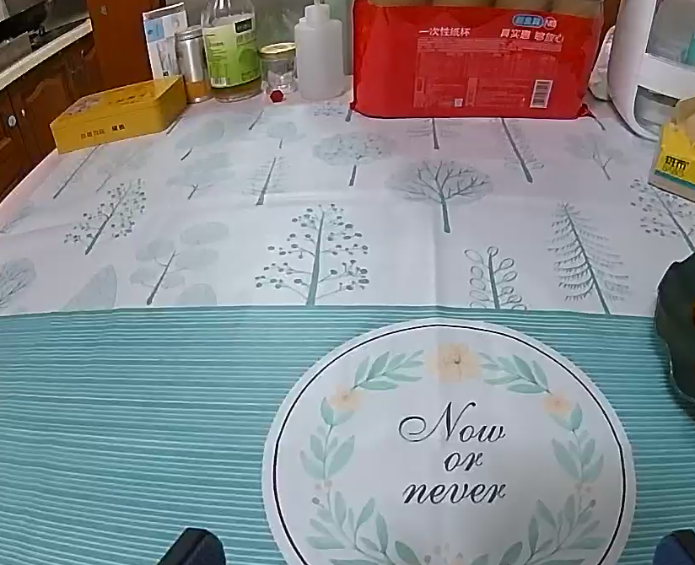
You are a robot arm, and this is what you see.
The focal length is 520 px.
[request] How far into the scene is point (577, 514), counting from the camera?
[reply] 224mm.
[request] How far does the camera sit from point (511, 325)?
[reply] 329mm.
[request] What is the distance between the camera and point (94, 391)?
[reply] 317mm.
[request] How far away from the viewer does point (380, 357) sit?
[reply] 316mm.
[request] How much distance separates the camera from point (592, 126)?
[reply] 584mm.
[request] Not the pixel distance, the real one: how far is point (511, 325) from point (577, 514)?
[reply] 138mm.
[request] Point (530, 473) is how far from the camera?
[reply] 246mm.
